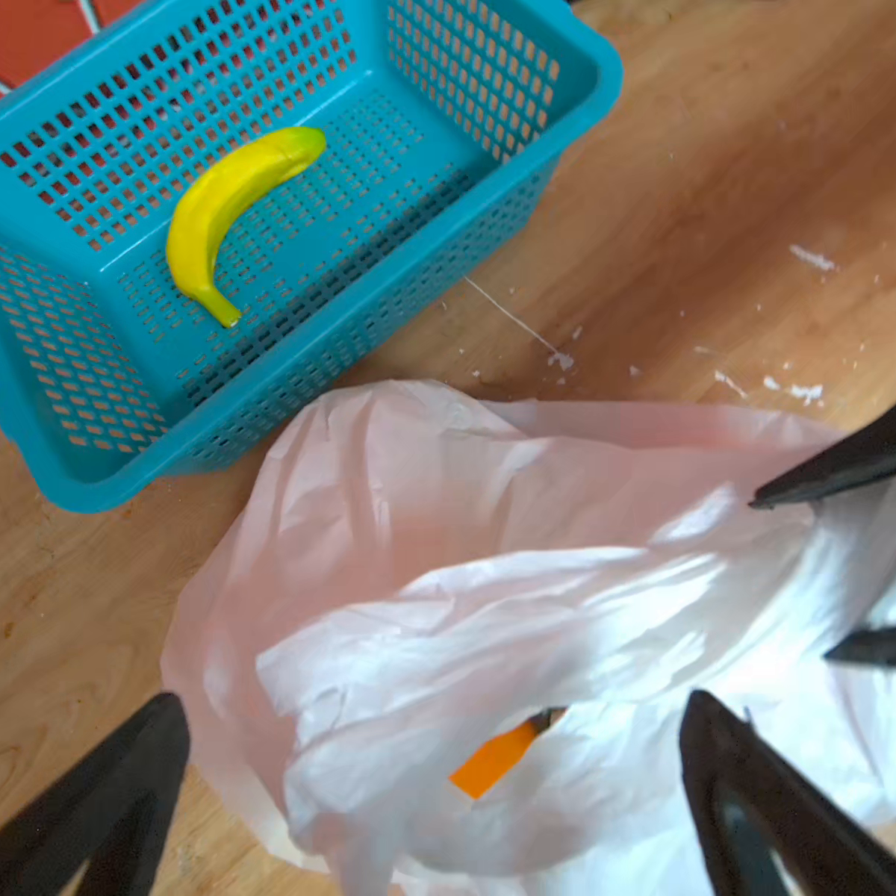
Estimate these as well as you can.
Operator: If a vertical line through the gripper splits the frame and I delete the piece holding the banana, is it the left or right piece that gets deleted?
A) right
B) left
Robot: B
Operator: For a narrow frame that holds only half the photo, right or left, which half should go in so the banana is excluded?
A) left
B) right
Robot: B
